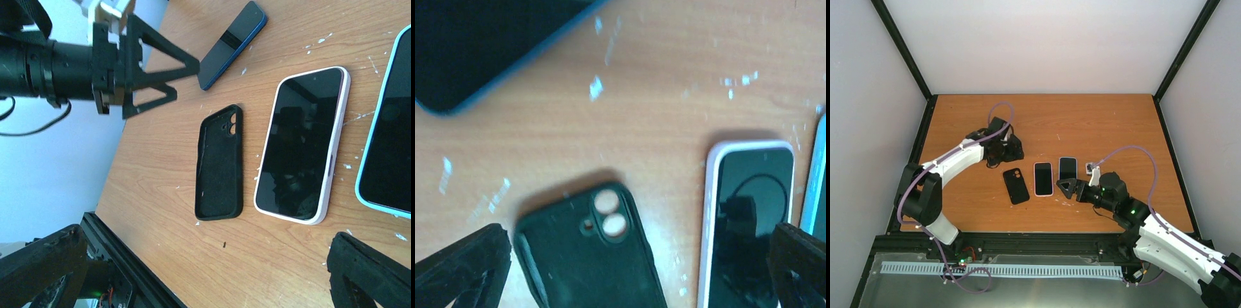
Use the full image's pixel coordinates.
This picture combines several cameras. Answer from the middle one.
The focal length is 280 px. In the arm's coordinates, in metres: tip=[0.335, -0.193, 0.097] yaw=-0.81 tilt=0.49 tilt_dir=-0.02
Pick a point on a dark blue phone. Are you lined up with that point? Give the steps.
Dark blue phone: pixel (489, 26)
Going straight down, the gripper lands at: (591, 181)
Error right in the image ≈ -0.053 m
Error up in the image ≈ 0.088 m
Image right, in the arm's axes = (cos(yaw), sin(yaw)) = (cos(-0.81), sin(-0.81)) = (0.689, -0.724)
Image up, in the arm's axes = (-sin(yaw), cos(yaw)) = (0.724, 0.689)
Move = error right · image right + error up · image up = -0.053 · (0.689, -0.724) + 0.088 · (0.724, 0.689) = (0.027, 0.099) m
Target = tip + move = (0.335, -0.193) + (0.027, 0.099) = (0.362, -0.094) m
Length of the move = √(0.027² + 0.099²) = 0.103 m
Lined up (within 0.02 m)? 0.103 ≥ 0.02, so no
